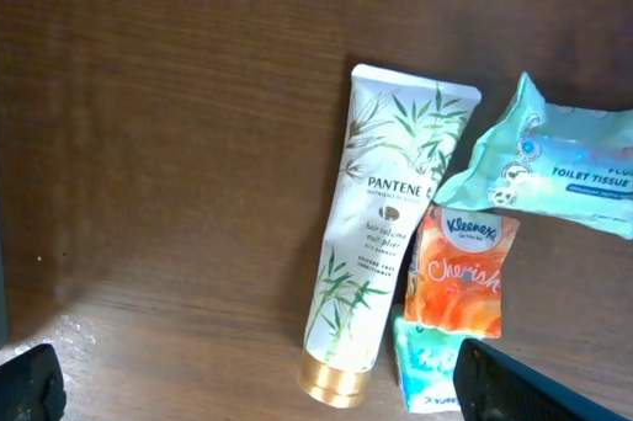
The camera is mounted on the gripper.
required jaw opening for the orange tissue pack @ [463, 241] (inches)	2.0
